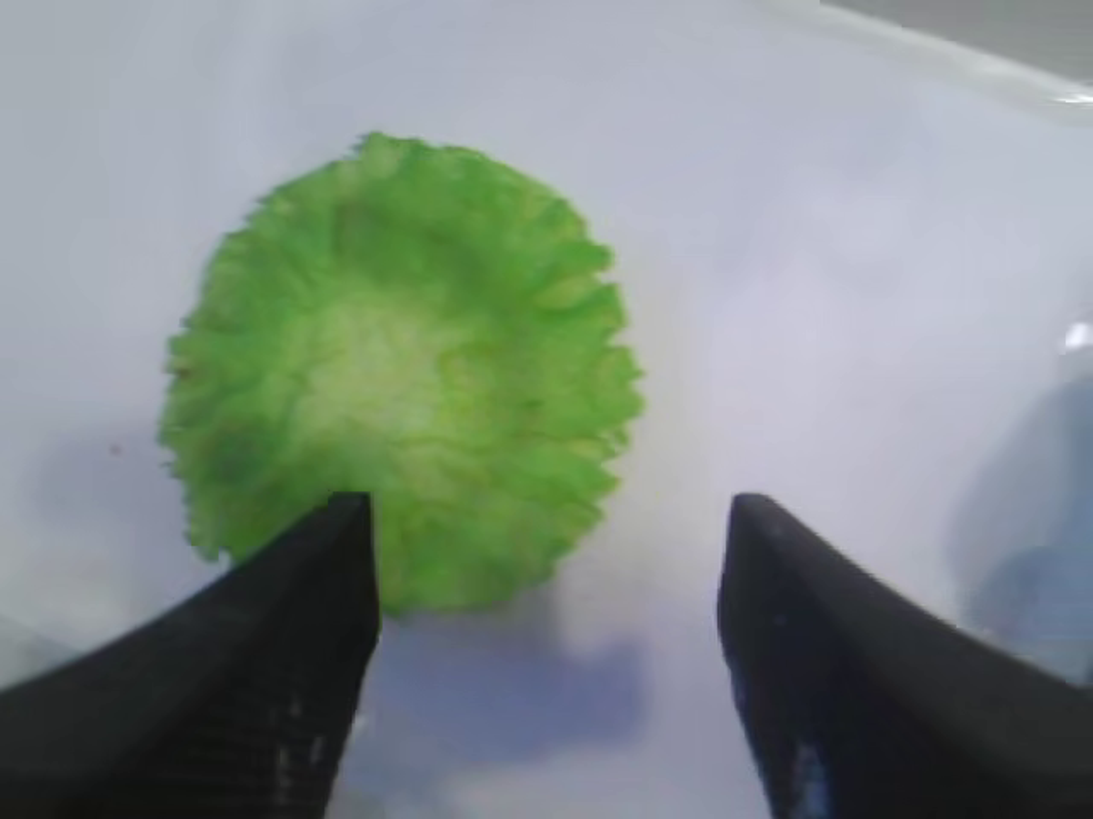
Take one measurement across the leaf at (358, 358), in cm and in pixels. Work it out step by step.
True size: about 11.2 cm
Opposite edges: (194, 307), (627, 443)
Size in pixels = sqrt((627 - 194)^2 + (443 - 307)^2) = 454 px
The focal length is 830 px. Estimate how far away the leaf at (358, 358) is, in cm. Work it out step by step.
Distance from the camera = focal length * true size / size in pixels = 830 * 11.2 / 454 = 20.5 cm
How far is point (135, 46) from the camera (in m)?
0.23
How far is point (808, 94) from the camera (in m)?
0.21
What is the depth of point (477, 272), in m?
0.20
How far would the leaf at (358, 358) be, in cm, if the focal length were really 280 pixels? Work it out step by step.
Distance from the camera = focal length * true size / size in pixels = 280 * 11.2 / 454 = 6.9 cm
